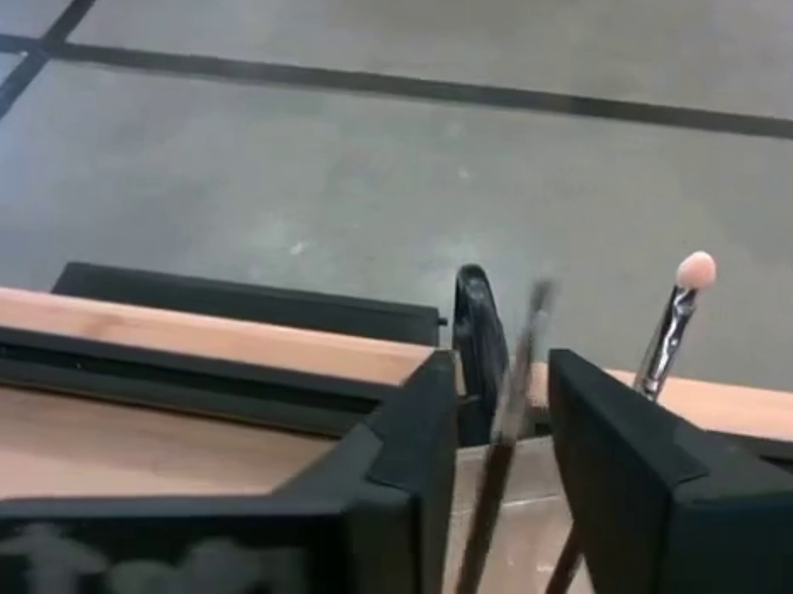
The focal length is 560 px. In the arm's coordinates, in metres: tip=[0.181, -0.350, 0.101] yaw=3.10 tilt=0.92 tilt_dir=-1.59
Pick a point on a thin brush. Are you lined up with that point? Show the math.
Thin brush: at (508, 423)
Where the gripper would land, going straight down: (501, 454)
Offset right in the image ≈ 0.002 m
Offset up in the image ≈ 0.012 m
Image right, in the arm's axes = (cos(yaw), sin(yaw)) = (cos(3.10), sin(3.10)) = (-0.999, 0.042)
Image up, in the arm's axes = (-sin(yaw), cos(yaw)) = (-0.042, -0.999)
Move = offset right × image right + offset up × image up = 0.002 × (-0.999, 0.042) + 0.012 × (-0.042, -0.999) = (-0.003, -0.012) m
New position = tip + move = (0.181, -0.350) + (-0.003, -0.012) = (0.178, -0.362) m
Distance to move = √((-0.003)² + (-0.012)²) = 0.012 m
Lined up (within 0.02 m)? 0.012 < 0.02, so yes
